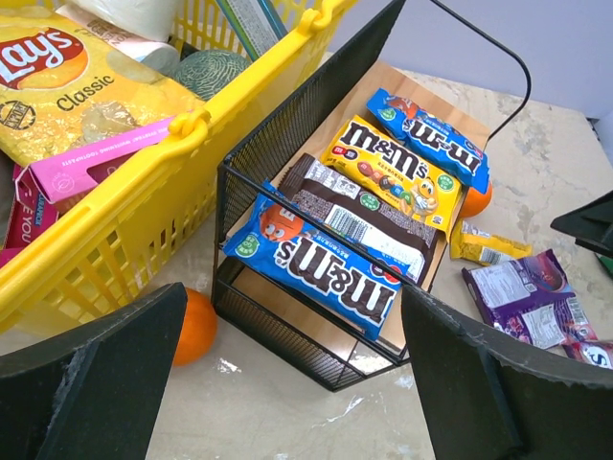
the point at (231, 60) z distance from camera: 399 millimeters.
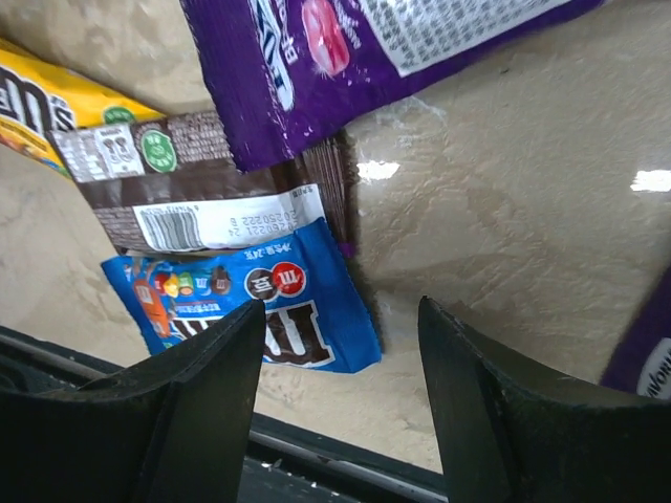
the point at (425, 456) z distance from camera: 187 millimeters.
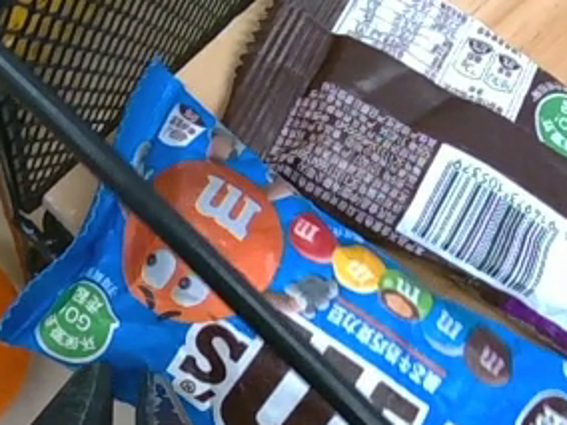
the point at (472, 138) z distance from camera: 175 millimeters.
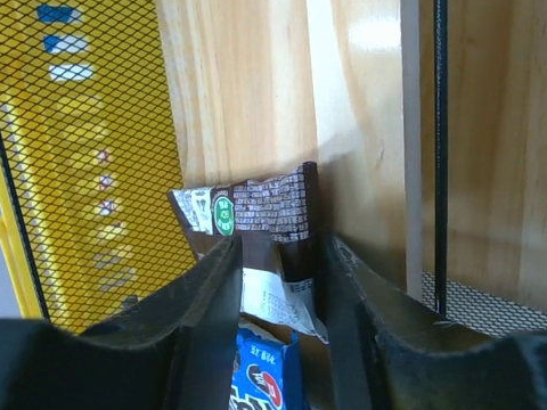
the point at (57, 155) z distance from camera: 245 millimeters.
